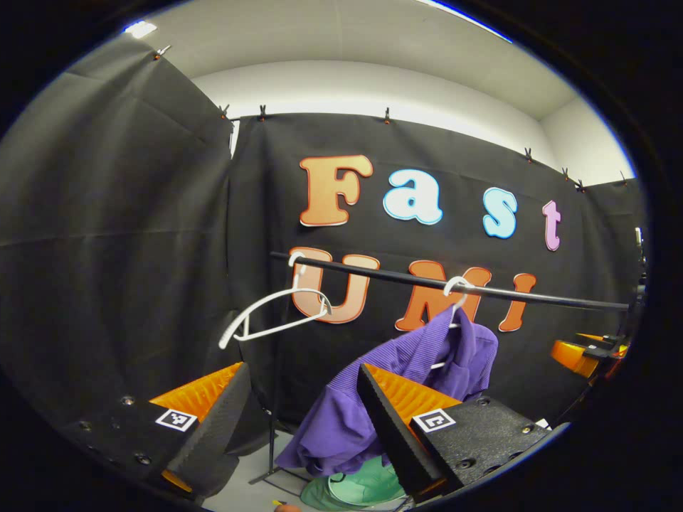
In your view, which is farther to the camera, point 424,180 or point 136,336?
point 424,180

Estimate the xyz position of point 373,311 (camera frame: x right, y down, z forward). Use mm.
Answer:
(123, 235, 823)

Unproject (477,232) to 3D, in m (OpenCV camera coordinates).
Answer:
(0.548, -0.104, 0.788)

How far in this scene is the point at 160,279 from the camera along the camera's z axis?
1.565 ft

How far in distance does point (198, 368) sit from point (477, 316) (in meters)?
1.106

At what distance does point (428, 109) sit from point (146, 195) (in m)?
1.245

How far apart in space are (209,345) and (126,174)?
0.748 meters

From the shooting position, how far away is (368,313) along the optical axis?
0.824m

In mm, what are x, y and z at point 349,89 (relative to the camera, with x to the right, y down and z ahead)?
(87, -967, 874)

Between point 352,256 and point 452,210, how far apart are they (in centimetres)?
44.7

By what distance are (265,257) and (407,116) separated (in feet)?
3.242

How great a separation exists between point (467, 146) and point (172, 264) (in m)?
1.283

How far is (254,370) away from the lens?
2.942ft

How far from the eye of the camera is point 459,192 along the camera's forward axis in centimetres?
79.9

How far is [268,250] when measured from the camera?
34.98 inches

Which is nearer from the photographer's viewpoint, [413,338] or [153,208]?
[413,338]

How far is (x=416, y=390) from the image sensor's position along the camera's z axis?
0.337ft

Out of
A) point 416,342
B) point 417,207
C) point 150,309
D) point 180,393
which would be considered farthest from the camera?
point 417,207

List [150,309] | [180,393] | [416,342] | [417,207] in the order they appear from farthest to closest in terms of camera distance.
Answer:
[417,207], [150,309], [416,342], [180,393]

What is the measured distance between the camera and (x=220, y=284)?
0.841 m

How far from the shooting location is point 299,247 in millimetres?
817

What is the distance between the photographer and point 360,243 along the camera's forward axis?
804 mm

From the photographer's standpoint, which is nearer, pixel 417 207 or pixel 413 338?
pixel 413 338
